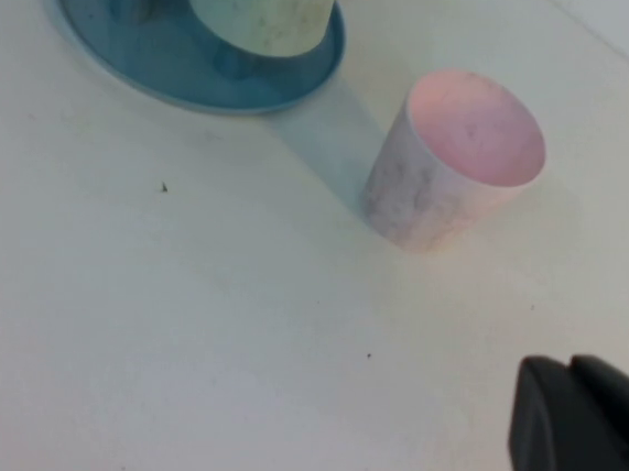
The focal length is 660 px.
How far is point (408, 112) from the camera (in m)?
0.33
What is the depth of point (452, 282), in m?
0.39
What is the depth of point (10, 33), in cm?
38.3
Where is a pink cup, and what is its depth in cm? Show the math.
Location: (464, 149)
Endpoints: (416, 250), (498, 85)
Size in pixels = sqrt((498 - 416)^2 + (250 - 85)^2) = 184 px
Real size ≈ 10.1 cm
Distance = focal length * real size / size in pixels = 660 * 10.1 / 184 = 36.2 cm
